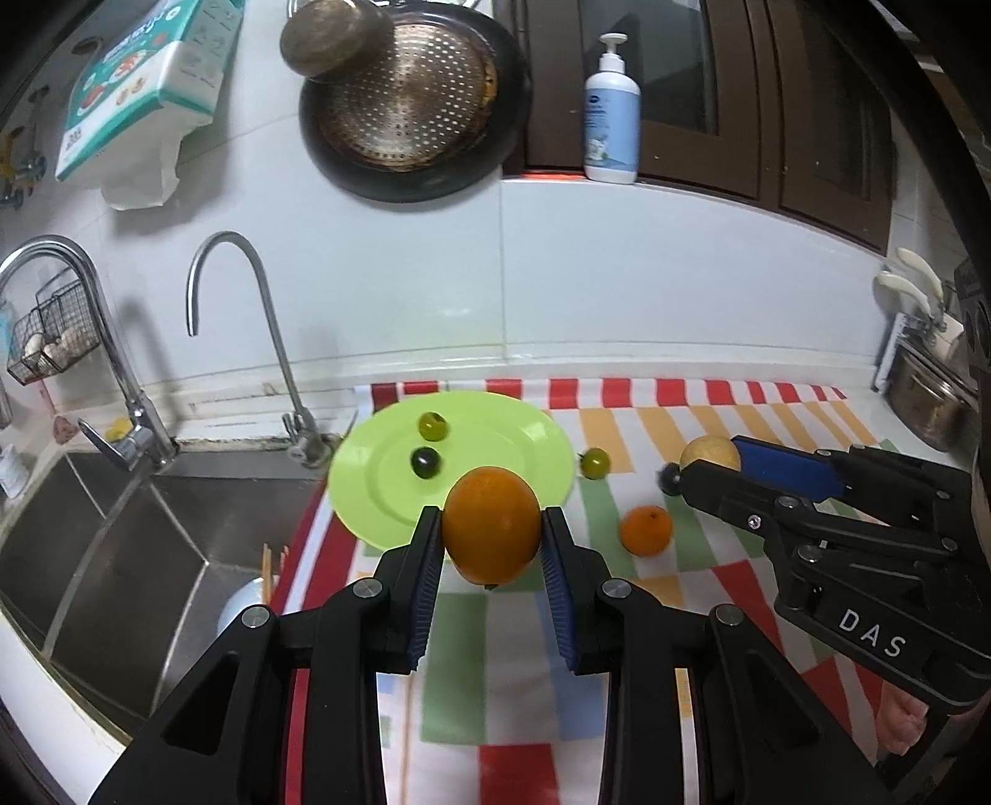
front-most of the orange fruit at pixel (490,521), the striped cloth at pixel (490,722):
the orange fruit
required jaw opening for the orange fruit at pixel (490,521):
3 centimeters
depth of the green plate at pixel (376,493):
32 centimeters
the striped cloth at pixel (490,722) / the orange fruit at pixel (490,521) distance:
16 centimeters
